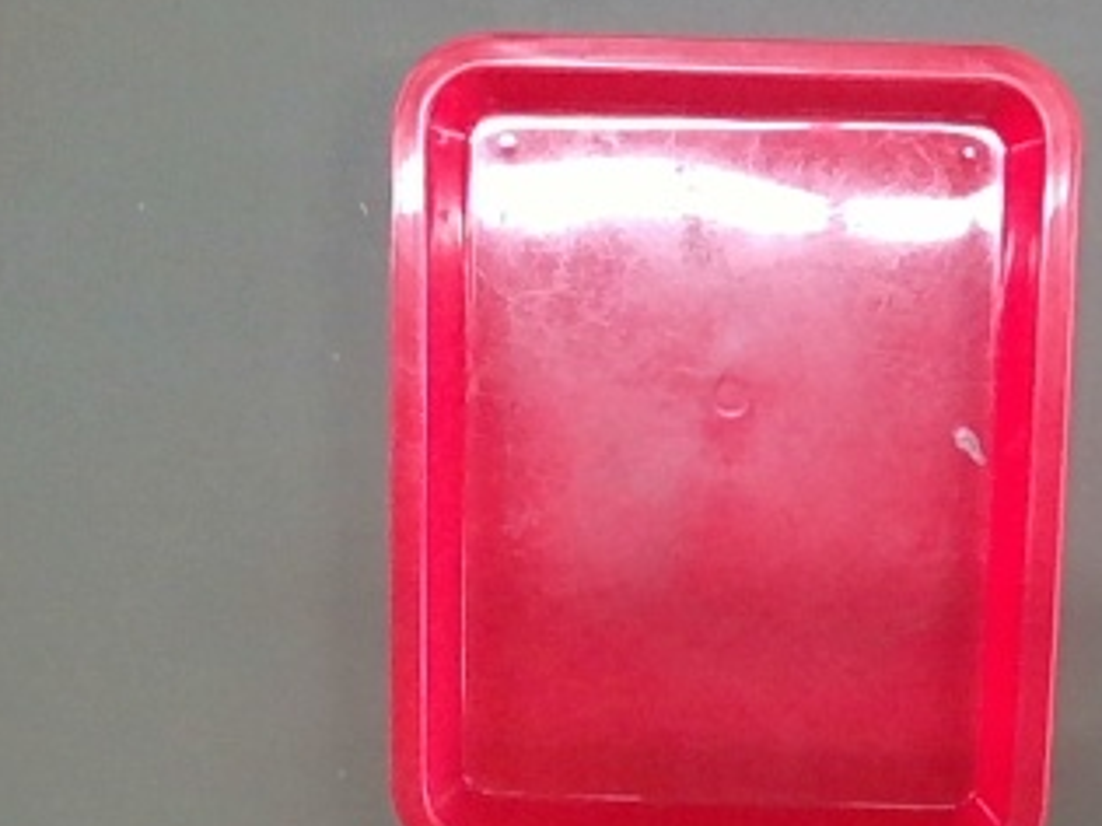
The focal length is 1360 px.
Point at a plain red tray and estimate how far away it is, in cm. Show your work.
Pixel: (729, 460)
Endpoints: (391, 452), (1069, 471)
Size in pixels = √((1069 - 391)² + (471 - 452)²) = 678 px
Actual size ≈ 26.7 cm
Distance from the camera = focal length × actual size / size in pixels = 1360 × 26.7 / 678 = 53.6 cm
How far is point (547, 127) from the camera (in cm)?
54.9
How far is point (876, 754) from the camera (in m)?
0.573
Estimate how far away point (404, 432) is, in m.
0.532
